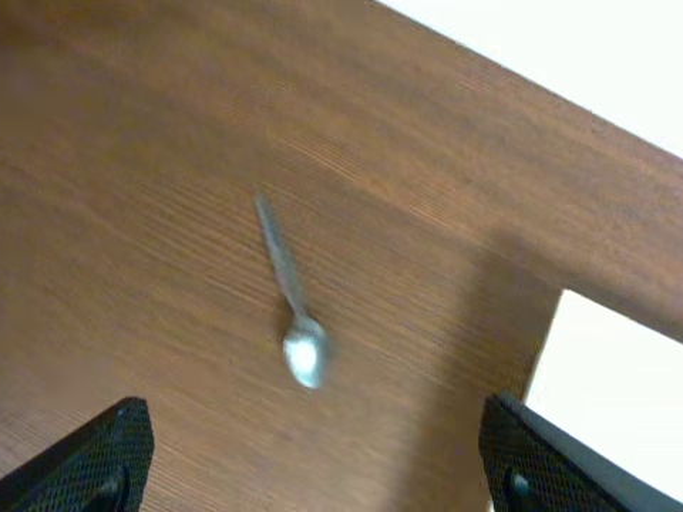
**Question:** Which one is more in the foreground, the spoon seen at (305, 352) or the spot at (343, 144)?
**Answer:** The closer one is the spoon seen at (305, 352).

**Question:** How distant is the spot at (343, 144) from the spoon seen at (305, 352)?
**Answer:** Best guess: 0.149 meters.

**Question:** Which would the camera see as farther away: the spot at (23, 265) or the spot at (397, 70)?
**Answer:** The spot at (397, 70) is further away.

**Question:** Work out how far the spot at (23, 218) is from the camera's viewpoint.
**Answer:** The camera is 0.282 meters from the spot at (23, 218).

